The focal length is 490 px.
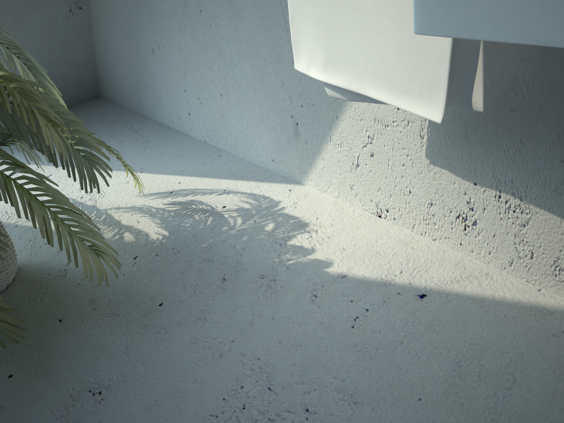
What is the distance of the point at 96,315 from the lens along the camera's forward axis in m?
1.32

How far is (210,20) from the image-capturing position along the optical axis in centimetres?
168

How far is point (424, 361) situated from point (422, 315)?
0.43ft

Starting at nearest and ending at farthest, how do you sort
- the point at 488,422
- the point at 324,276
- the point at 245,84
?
the point at 488,422, the point at 324,276, the point at 245,84

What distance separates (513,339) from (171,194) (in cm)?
124

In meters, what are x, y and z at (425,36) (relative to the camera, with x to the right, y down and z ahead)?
(0.24, -0.29, 0.82)

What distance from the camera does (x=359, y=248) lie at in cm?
137

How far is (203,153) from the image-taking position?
2076 mm

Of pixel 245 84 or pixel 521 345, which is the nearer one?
pixel 521 345

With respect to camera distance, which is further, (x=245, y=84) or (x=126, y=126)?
(x=126, y=126)

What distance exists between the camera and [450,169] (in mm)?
1179

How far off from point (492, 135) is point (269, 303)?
0.66m

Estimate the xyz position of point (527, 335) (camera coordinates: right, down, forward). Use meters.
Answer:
(0.52, 0.26, 1.04)

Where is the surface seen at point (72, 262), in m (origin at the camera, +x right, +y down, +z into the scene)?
(-0.67, 0.16, 1.56)

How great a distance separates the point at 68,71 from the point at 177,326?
6.74ft

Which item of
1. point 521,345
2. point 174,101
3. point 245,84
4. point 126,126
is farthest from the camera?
point 126,126

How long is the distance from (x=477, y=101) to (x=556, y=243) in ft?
1.38

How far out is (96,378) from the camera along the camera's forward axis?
3.73ft

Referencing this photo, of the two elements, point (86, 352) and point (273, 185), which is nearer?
point (86, 352)

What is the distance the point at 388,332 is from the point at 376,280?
175 mm

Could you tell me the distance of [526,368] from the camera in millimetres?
971

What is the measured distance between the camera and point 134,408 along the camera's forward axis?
105cm

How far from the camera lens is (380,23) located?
879mm
